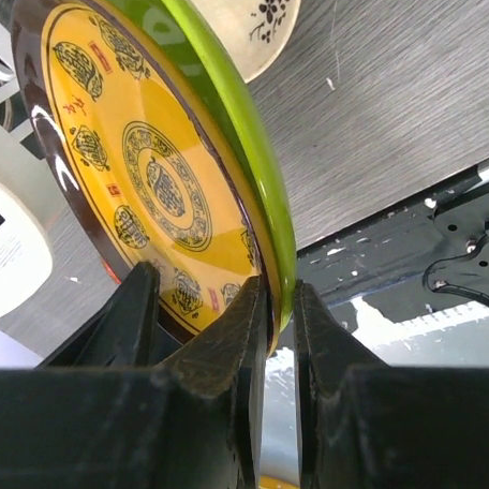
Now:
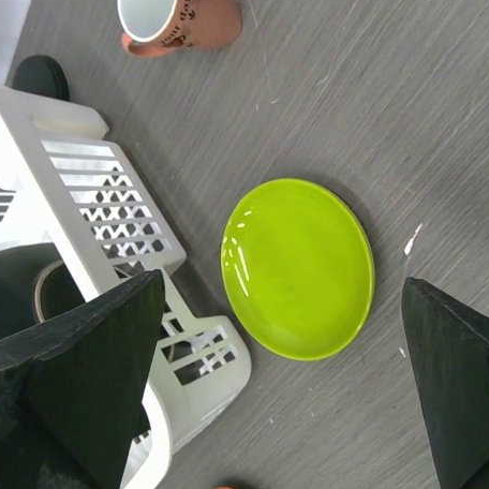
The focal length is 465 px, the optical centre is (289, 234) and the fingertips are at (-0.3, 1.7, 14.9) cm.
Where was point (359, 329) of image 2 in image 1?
[278, 54]
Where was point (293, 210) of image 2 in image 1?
out of view
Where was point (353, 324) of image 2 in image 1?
[269, 50]
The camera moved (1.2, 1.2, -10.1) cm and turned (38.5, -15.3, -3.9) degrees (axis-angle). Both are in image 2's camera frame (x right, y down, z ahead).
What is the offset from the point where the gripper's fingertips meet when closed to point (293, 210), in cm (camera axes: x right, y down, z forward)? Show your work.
Match in image 1: out of view, so can't triangulate
Depth ≈ 39.1 cm
Right of the camera = (x − centre x) × depth ÷ focal length = (293 − 289) × 39.1 ÷ 465 = 0.3 cm
Down from the camera = (y − centre y) × depth ÷ focal length = (210 − 234) × 39.1 ÷ 465 = -2.0 cm
Offset = (right, down, depth) − fingertips = (0.3, -2.0, 39.1) − (-0.3, 1.7, 14.9) = (0.6, -3.7, 24.2) cm
Between the fingers? no
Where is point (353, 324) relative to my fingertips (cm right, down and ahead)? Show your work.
Match in image 1: (269, 50)
Lens distortion: small
Without the rotation = (269, 50) rotated by (-38.5, 15.3, 3.9) degrees = (400, 380)
Shift in y = 380 − 324 = 56 px
Pixels from centre = 380 − 234 = 146 px
Depth = (focal length × move down − pixels from centre × move ahead) ÷ shift = (465 × 1.2 − 146 × (-10.1)) ÷ 56 = (558 − (-1474.6)) ÷ 56 = 2032.6 ÷ 56 = 36.3 cm
Right of the camera = (x − centre x) × depth ÷ focal length = (353 − 289) × 36.3 ÷ 465 = 5.0 cm
Down from the camera = (y − centre y) × depth ÷ focal length = (324 − 234) × 36.3 ÷ 465 = 7.0 cm
Offset = (right, down, depth) − fingertips = (5.0, 7.0, 36.3) − (-0.3, 1.7, 14.9) = (5.3, 5.3, 21.4) cm
Between the fingers? no
